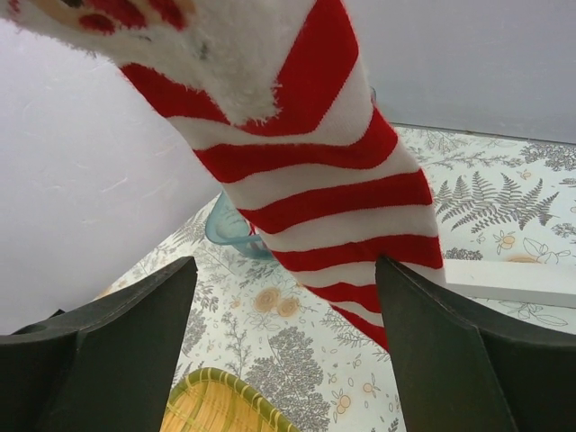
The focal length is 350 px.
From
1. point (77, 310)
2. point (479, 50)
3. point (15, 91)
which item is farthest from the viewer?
point (15, 91)

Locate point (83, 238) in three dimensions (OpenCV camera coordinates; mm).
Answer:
(-423, 37, 724)

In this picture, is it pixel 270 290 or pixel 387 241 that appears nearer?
pixel 387 241

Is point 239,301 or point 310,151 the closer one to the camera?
point 310,151

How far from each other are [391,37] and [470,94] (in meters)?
0.15

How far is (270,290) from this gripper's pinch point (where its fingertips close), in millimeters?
336

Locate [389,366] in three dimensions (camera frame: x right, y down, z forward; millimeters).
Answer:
(92, 134, 321)

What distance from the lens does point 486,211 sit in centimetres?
39.2

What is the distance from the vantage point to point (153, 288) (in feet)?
0.34

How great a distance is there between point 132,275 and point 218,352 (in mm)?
362

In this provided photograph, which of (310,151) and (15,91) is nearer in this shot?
(310,151)

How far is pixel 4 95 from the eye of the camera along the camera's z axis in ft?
1.96

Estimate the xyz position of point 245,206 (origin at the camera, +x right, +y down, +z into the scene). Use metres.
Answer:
(-0.017, -0.005, 0.138)

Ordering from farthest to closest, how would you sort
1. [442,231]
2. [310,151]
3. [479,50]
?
[479,50] → [442,231] → [310,151]

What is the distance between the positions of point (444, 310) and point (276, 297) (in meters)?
0.38

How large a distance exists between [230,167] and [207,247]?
0.54 meters

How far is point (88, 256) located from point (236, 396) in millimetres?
547

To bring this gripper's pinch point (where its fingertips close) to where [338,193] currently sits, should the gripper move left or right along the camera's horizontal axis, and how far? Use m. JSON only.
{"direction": "right", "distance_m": 0.020}

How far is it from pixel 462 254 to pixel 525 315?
0.286ft

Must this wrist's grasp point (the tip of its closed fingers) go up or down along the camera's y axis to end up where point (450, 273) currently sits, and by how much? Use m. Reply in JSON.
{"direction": "down", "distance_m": 0.032}

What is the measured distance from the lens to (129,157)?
2.355ft

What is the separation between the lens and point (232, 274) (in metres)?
0.54

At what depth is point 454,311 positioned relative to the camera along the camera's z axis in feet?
0.29

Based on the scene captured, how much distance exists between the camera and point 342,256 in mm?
152

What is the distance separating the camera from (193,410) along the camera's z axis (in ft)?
1.22

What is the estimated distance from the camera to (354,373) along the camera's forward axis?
13.13 inches

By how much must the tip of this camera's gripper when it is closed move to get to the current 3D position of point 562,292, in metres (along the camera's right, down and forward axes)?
(0.217, 0.038, 0.126)
